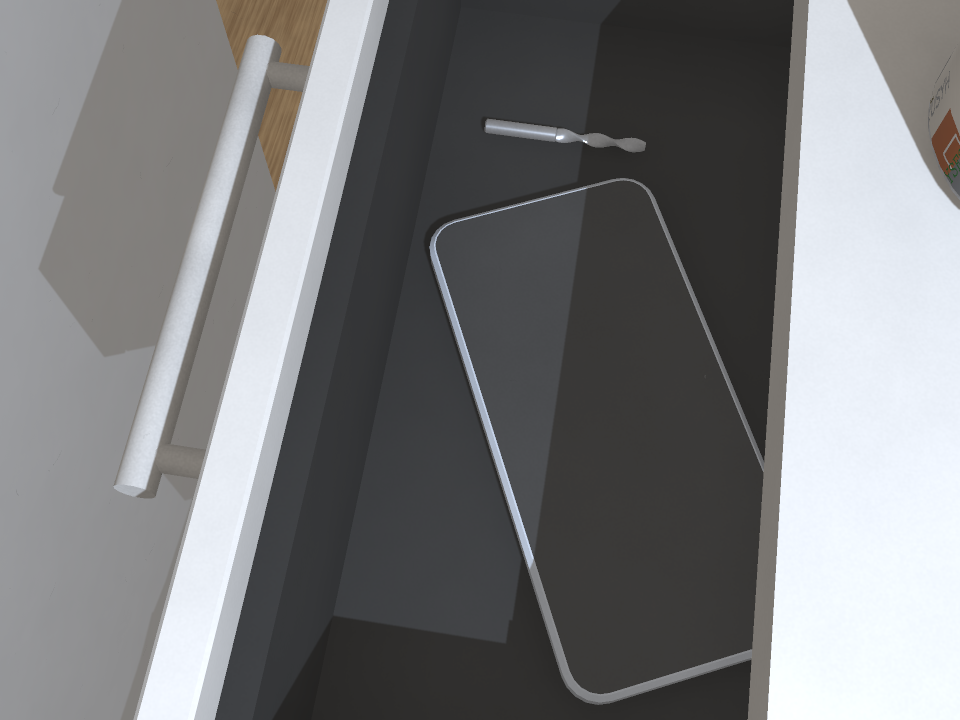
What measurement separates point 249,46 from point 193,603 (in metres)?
0.18

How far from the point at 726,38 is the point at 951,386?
0.22 metres

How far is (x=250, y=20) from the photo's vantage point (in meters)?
2.14

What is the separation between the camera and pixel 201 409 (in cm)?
147.4

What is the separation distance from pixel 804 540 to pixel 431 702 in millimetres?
140

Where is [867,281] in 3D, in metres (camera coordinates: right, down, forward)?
(0.083, -0.017, 0.247)

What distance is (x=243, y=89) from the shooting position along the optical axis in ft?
1.13

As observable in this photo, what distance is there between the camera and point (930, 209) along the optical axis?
254 mm

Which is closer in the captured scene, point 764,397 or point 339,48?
point 339,48

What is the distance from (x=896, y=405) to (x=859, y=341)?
1.5 cm

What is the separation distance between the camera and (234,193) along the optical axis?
13.12 inches

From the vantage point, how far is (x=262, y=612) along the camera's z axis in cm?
25.7

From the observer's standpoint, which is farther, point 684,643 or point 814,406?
point 684,643

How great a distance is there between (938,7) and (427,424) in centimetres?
18.2

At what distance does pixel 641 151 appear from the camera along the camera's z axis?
1.302 feet

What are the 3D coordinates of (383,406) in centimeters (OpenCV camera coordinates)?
(-3.0, 1.4, 36.0)

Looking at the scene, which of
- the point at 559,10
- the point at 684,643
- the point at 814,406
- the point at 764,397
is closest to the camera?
the point at 814,406

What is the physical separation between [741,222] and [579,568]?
13.3 centimetres

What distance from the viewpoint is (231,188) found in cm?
33.3

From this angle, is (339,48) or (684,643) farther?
(684,643)

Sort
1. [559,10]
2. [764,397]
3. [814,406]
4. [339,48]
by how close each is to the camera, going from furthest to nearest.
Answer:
[559,10] → [764,397] → [339,48] → [814,406]

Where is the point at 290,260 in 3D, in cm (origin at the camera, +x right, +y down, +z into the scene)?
(-4.5, -2.3, 27.3)

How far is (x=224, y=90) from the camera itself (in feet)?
4.38
